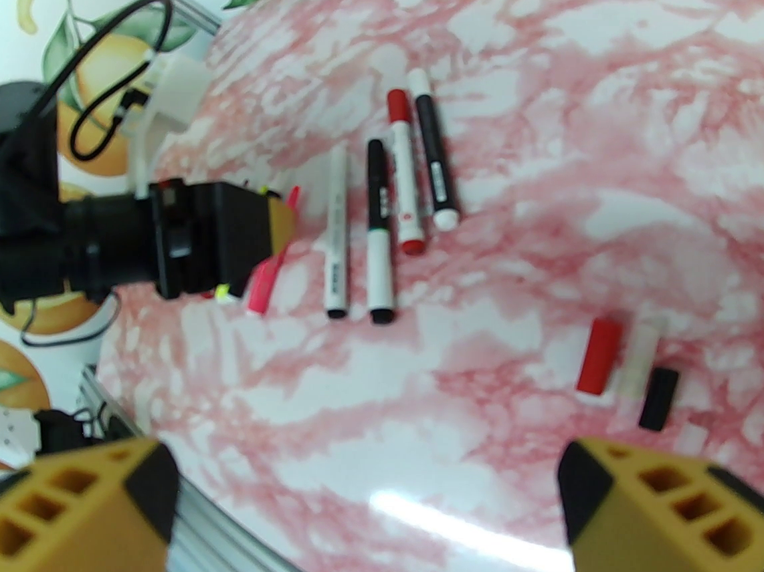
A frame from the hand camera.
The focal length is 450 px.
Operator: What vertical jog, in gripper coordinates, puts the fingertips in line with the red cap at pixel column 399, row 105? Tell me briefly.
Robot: Shift 3.7 cm up.
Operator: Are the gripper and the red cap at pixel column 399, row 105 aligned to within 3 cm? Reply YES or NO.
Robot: NO
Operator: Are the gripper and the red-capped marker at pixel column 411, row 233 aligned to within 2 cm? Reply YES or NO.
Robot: NO
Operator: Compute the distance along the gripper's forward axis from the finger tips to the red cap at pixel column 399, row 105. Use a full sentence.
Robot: Projected onto the approach axis, the distance from the fingertips to the red cap at pixel column 399, row 105 comes to 29.6 cm.
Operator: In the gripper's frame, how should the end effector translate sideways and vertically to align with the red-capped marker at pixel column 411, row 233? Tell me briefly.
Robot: Move 2.5 cm right and 3.4 cm down.
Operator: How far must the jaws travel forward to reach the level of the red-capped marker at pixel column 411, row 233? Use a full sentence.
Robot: The forward offset of the red-capped marker at pixel column 411, row 233 from the gripper's fingertips along the tool axis is 20.6 cm.
